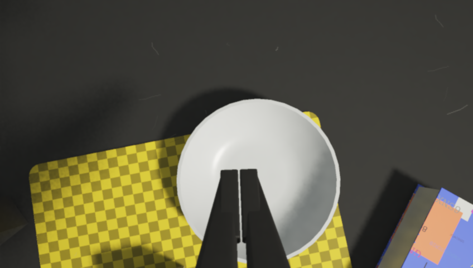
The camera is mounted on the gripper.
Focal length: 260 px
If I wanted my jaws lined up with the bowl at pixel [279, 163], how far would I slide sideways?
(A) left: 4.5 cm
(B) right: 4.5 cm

B

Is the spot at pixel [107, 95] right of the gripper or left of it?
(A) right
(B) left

B

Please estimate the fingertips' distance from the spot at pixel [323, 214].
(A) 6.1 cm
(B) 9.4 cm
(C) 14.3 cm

C

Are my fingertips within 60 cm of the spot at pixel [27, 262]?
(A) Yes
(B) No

A

